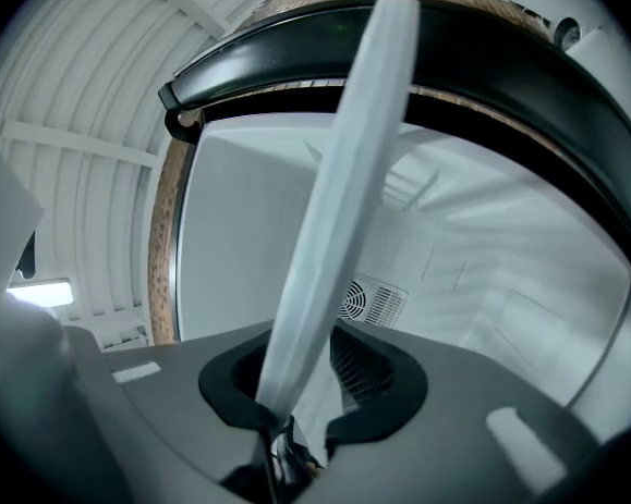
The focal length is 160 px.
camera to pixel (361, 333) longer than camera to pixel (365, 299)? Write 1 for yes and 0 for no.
0
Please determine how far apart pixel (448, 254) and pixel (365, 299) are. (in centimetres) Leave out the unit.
16
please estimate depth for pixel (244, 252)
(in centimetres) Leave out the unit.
21
